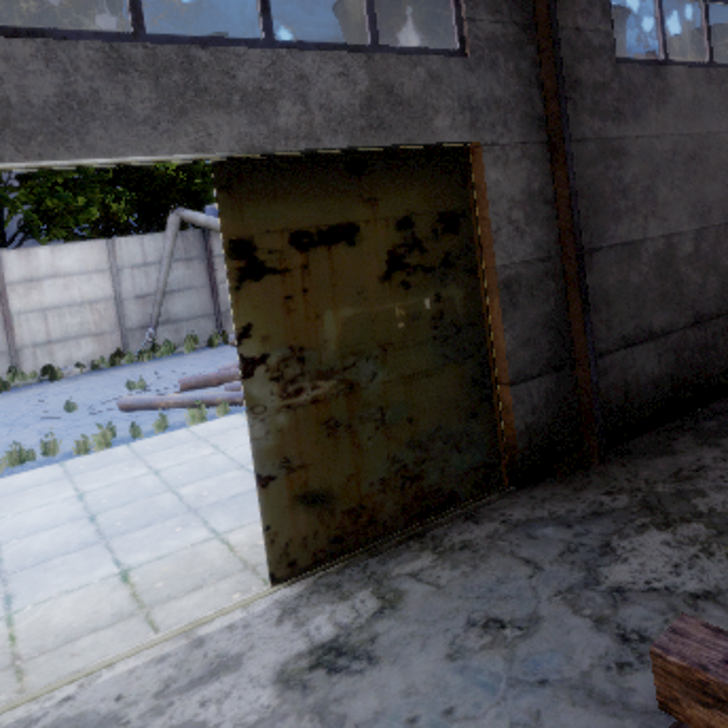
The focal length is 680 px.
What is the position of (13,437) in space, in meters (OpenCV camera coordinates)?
(-6.67, 1.24, 14.32)

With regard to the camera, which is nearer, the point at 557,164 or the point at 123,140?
the point at 123,140

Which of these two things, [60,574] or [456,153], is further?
[60,574]

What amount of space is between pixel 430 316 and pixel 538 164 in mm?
2215

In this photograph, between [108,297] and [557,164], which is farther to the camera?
[108,297]

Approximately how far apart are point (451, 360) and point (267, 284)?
7.37 ft

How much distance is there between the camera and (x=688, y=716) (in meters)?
2.42

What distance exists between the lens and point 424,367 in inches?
283

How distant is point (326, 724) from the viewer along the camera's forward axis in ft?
16.0

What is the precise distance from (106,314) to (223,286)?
357 cm

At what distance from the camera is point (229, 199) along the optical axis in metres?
5.97

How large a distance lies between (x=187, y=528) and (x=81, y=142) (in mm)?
4923

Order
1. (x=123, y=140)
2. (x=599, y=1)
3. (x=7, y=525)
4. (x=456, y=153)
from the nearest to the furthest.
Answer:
(x=123, y=140), (x=456, y=153), (x=599, y=1), (x=7, y=525)

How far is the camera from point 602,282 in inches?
319

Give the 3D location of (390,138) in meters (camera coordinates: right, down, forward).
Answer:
(0.26, -2.24, 6.42)

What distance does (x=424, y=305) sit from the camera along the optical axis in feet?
23.3

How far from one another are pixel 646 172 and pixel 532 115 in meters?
2.11

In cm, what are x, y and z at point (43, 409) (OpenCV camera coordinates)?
(-698, 82, 1619)

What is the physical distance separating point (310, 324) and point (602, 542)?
3.36 m

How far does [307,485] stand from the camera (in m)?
6.70

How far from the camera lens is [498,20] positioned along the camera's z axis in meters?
6.89

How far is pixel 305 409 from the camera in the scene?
6588 millimetres

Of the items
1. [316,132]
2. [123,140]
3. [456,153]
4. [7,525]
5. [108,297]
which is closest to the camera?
[123,140]
